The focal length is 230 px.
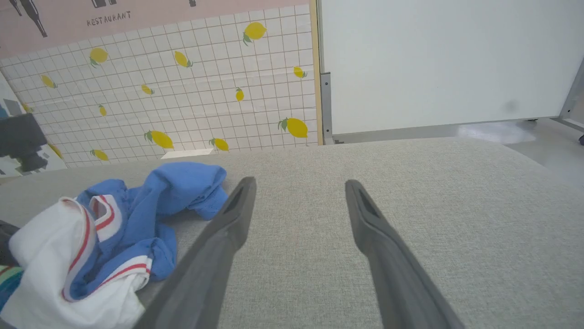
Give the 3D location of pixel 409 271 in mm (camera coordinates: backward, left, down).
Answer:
(-64, -34, 31)

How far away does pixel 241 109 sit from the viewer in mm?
893

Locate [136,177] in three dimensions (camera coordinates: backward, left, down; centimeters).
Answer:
(-38.1, 26.9, 2.4)

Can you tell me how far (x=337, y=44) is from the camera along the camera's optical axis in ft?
3.01

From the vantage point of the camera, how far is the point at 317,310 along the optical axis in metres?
0.17

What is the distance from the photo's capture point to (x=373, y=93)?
1.02 meters

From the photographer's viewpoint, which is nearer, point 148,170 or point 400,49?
point 148,170

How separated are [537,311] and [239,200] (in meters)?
0.23

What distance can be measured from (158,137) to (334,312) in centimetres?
104.1

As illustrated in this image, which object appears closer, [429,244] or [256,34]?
[429,244]

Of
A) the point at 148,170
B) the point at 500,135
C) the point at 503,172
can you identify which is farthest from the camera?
the point at 500,135

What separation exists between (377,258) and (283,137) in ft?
2.91

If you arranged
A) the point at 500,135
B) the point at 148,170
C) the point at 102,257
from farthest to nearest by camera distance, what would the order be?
the point at 500,135
the point at 148,170
the point at 102,257

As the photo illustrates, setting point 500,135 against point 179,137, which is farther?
point 500,135

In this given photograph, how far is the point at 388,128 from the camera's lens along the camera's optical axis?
3.616 feet

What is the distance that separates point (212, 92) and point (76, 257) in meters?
0.79

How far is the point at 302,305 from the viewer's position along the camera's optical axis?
174 mm

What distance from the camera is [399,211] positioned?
24.8 cm

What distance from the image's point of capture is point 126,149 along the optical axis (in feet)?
3.32

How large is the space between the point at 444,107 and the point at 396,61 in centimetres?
33.0

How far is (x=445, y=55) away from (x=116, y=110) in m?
1.39

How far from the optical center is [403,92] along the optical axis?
1.01 meters

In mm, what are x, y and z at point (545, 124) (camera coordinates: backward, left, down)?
(-1094, -1293, -196)
